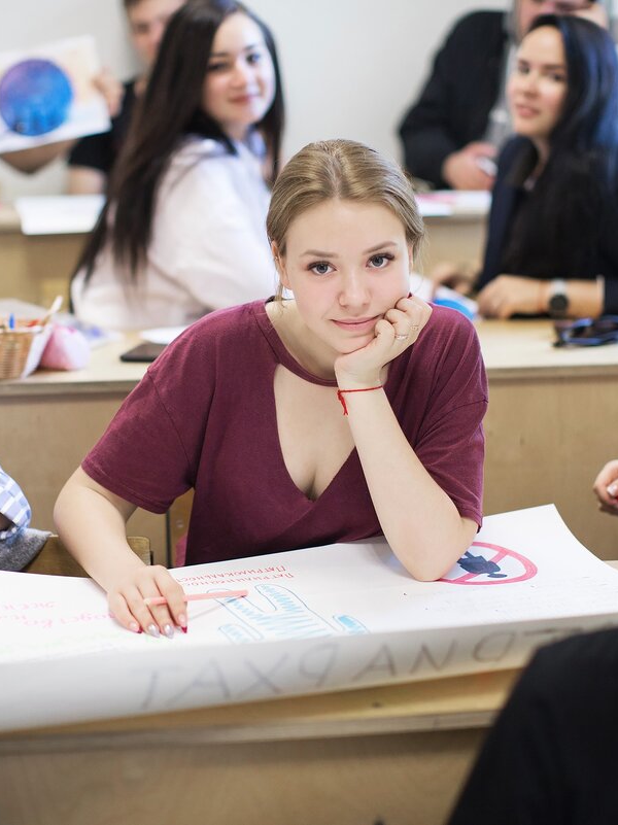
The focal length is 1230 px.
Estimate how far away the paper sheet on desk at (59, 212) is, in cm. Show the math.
Opposite edges: (14, 208), (103, 205)
Physical size ≈ 23.8 cm
Size in pixels = √((103 - 14)² + (208 - 205)²) = 89 px
Depth = focal length · physical size / size in pixels = 1230 · 23.8 / 89 = 328.9 cm
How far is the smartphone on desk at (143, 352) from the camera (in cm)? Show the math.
Opposite edges: (119, 359), (166, 345)
Physical size ≈ 9.8 cm
Size in pixels = √((166 - 119)² + (359 - 345)²) = 49 px
Depth = focal length · physical size / size in pixels = 1230 · 9.8 / 49 = 246.0 cm
